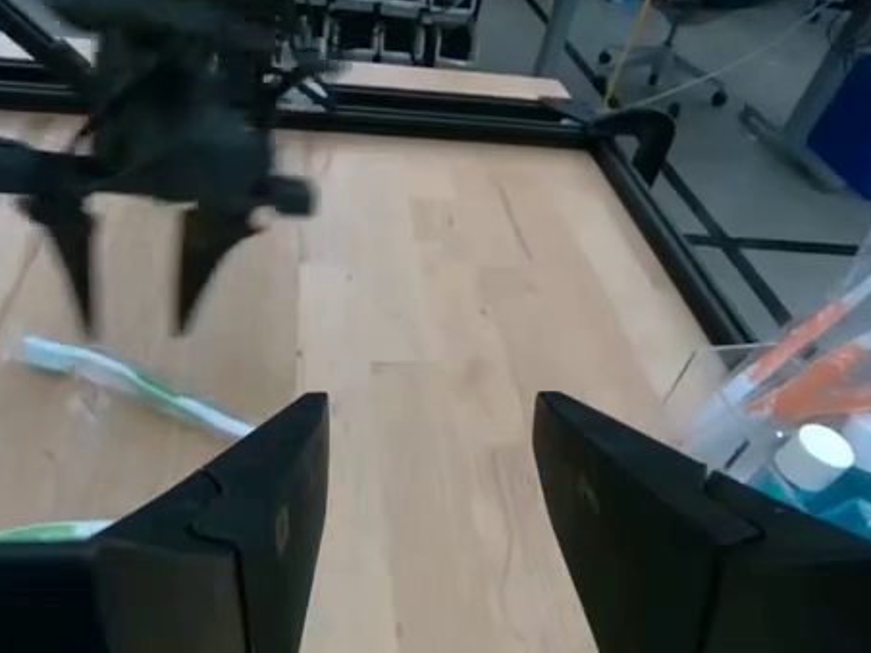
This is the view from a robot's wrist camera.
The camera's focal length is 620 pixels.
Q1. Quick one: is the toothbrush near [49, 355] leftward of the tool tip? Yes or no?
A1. Yes

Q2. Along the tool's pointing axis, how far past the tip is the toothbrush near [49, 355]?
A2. ~0.243 metres

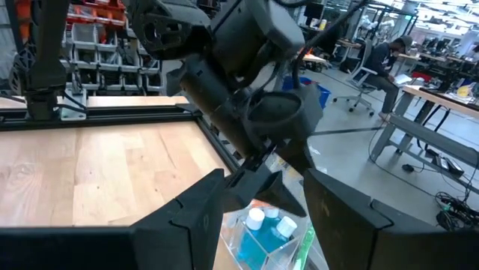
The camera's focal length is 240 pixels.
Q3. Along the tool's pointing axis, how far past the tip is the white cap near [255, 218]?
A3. ~0.172 metres

